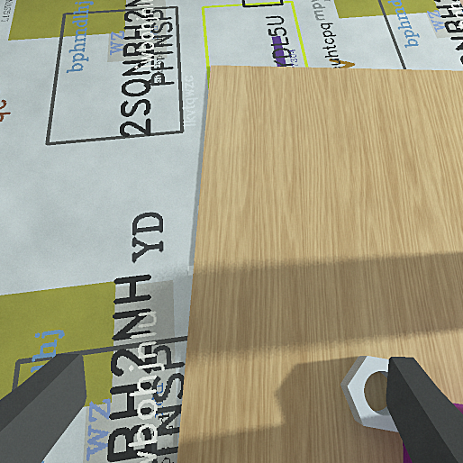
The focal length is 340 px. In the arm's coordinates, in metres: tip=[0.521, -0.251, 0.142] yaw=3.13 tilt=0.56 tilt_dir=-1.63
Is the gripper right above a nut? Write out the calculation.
Nut: pixel (357, 396)
Spot straight below the gripper: (249, 367)
Gap right in the picture: about 0.065 m
Gap up in the picture: about -0.015 m
Picture right, in the arm's axes = (cos(yaw), sin(yaw)) = (cos(3.13), sin(3.13)) = (-1.000, 0.012)
Picture up, in the arm's axes = (-sin(yaw), cos(yaw)) = (-0.012, -1.000)
Move = gap right * picture right + gap up * picture up = 0.065 * (-1.000, 0.012) + (-0.015) * (-0.012, -1.000) = (-0.065, 0.016) m
Target = tip + move = (0.521, -0.251) + (-0.065, 0.016) = (0.456, -0.235) m
Length of the move = sqrt((-0.065)^2 + 0.016^2) = 0.067 m
Lined up (within 0.02 m)? 0.067 >= 0.02, so no
